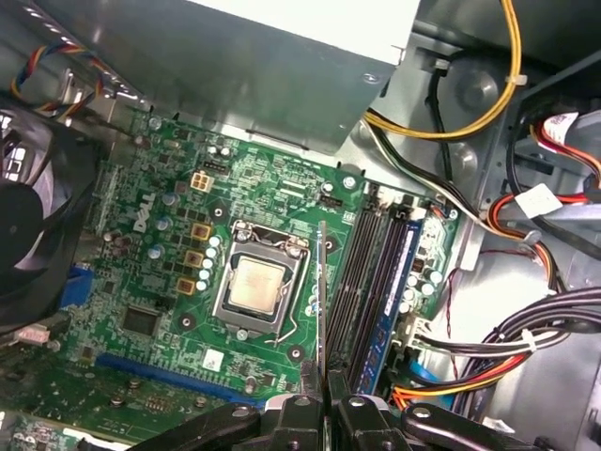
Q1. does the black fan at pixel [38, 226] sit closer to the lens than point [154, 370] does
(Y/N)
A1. Y

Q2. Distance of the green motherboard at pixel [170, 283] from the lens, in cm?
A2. Somewhere near 24.4cm.

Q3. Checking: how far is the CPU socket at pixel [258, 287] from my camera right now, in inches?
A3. It's about 9.4in away.

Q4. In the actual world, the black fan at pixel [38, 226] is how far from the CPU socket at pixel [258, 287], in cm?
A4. 12.4cm

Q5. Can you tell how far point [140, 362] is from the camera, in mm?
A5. Depth: 244mm.

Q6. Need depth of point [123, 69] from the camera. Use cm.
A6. Maybe 19.1cm.

